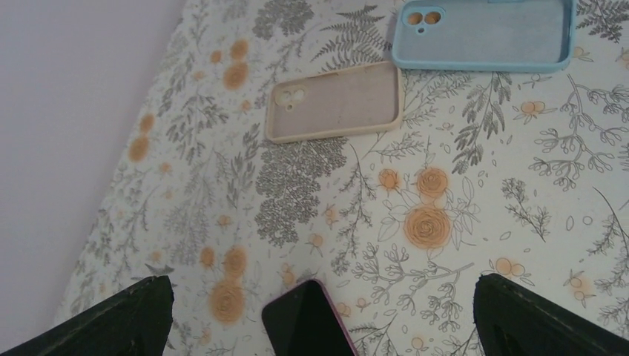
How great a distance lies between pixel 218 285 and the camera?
350 mm

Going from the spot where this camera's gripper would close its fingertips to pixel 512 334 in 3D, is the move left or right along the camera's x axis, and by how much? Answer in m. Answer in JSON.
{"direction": "right", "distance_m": 0.046}

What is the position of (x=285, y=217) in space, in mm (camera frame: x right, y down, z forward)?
(-32, 43, 340)

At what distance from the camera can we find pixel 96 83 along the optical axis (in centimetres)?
42.8

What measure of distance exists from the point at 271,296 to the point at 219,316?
65 mm

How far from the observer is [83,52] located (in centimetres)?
40.8

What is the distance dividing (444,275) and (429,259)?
0.68 inches

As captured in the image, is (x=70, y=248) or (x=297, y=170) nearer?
(x=297, y=170)

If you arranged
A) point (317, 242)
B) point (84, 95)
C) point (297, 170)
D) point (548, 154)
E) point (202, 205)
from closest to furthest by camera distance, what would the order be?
point (548, 154)
point (317, 242)
point (297, 170)
point (202, 205)
point (84, 95)

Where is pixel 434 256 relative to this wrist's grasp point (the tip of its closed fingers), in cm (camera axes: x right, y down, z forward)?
(10.0, 3.3, 18.0)

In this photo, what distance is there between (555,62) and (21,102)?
1.816 ft

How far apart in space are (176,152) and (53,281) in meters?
0.247

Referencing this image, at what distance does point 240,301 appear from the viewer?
335mm

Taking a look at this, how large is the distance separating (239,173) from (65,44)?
26.8cm

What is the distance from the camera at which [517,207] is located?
10.25 inches

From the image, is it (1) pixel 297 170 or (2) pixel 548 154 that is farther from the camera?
(1) pixel 297 170

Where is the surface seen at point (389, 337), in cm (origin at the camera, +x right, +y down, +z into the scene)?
(6.3, 13.6, 27.1)

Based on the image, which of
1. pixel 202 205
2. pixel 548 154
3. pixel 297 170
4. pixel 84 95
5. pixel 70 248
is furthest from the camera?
pixel 70 248

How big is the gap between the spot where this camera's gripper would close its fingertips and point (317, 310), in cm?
21.5

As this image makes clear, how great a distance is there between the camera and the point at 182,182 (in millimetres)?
411

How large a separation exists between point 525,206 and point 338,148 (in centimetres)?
17.5

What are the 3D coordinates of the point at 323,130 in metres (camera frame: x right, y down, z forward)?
(0.008, -0.051, 0.348)

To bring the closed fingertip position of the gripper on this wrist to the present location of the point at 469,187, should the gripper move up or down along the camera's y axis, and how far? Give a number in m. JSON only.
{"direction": "up", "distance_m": 0.026}

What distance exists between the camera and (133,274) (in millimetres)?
402

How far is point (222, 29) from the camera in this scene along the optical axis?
0.460 metres

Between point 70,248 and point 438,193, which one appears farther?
point 70,248

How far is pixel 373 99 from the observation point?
0.333 m
